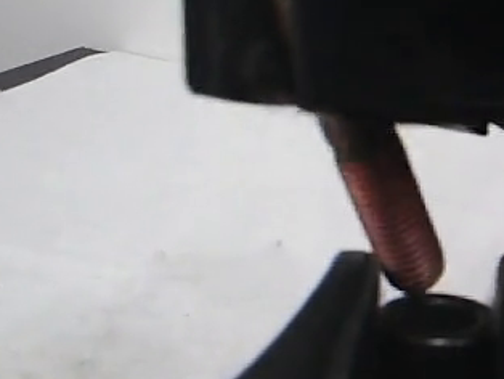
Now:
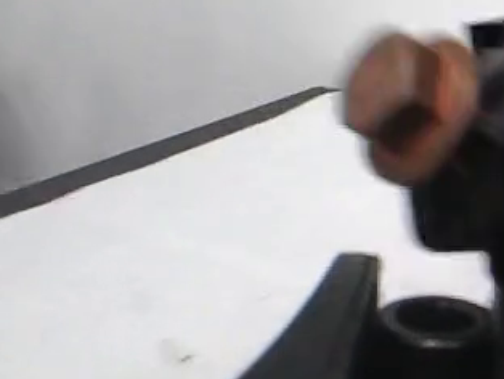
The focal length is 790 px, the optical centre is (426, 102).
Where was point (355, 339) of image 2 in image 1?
on the gripper
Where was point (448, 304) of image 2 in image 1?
on the gripper
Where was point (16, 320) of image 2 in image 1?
out of view
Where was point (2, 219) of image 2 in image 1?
out of view
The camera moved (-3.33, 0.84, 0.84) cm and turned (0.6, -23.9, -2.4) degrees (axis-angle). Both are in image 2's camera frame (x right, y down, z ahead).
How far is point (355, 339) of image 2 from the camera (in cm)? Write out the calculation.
Same point in image 1: it moves with the camera, so can't triangulate
Depth by eye ≈ 9.2 cm
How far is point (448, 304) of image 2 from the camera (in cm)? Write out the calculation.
Same point in image 1: it moves with the camera, so can't triangulate
Depth by eye ≈ 11.0 cm
